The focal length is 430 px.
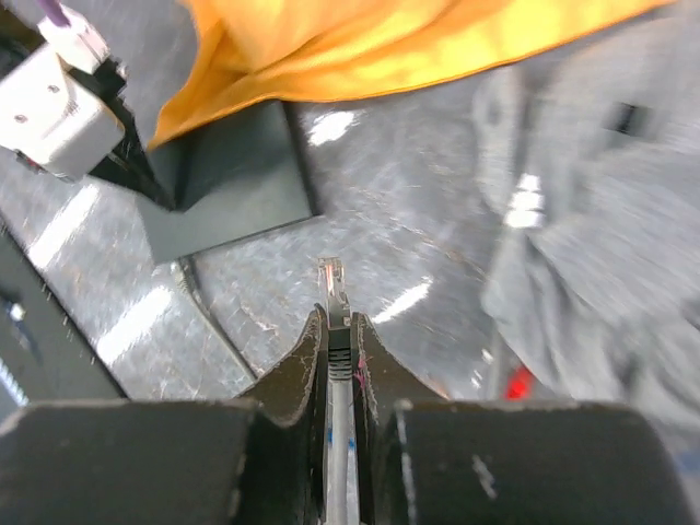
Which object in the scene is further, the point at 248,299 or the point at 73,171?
the point at 248,299

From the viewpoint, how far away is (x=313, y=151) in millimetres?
358

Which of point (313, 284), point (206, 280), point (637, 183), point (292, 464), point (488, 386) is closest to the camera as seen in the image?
point (292, 464)

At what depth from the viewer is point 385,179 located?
34.4 centimetres

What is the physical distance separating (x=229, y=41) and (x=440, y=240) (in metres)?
0.235

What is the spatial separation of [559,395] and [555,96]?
20.7 cm

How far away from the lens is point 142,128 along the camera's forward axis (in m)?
0.401

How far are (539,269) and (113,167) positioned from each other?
0.297 metres

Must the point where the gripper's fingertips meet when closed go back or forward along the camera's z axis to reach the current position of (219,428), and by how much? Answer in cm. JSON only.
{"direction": "back", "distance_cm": 11.6}

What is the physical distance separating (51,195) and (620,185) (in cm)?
51.1

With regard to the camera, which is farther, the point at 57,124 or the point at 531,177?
the point at 531,177

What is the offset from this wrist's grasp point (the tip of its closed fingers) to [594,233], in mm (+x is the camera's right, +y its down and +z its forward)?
(158, -40, 119)

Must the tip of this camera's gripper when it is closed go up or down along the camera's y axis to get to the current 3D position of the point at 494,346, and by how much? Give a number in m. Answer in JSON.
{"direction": "down", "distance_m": 0.044}

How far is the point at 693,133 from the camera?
0.783ft

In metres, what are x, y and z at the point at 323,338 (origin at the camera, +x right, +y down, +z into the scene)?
(-0.007, 0.020, 0.117)

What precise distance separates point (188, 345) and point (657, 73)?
0.427m

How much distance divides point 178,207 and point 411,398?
34.4 cm

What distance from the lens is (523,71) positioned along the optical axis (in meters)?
0.300

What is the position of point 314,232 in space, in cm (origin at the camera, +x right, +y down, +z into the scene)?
(-2.9, -2.7, 36.7)

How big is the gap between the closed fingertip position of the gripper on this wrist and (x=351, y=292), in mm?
215

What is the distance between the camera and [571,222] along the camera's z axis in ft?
0.902

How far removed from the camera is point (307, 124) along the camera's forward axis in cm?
35.6

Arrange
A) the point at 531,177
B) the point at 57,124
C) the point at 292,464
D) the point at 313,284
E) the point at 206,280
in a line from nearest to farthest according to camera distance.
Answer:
the point at 292,464 → the point at 57,124 → the point at 531,177 → the point at 313,284 → the point at 206,280

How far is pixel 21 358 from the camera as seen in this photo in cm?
47.9

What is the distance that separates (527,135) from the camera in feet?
0.961

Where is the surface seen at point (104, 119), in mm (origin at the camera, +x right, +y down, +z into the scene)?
(-117, -69, 203)

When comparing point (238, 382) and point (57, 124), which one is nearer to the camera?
point (57, 124)
